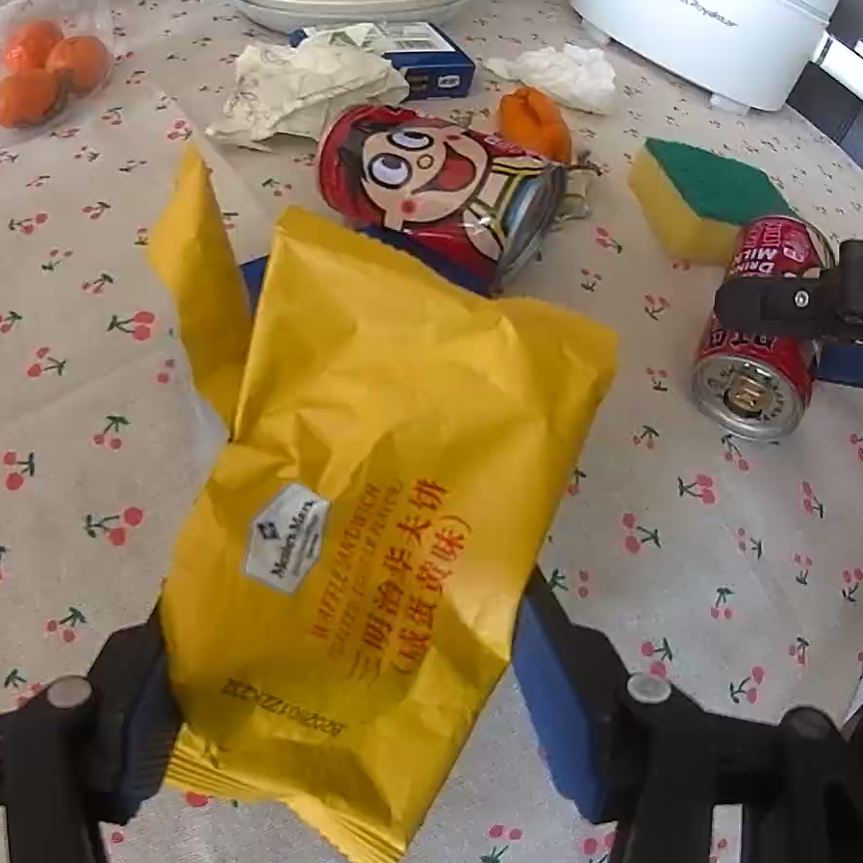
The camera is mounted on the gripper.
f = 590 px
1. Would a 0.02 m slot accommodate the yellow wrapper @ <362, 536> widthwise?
no
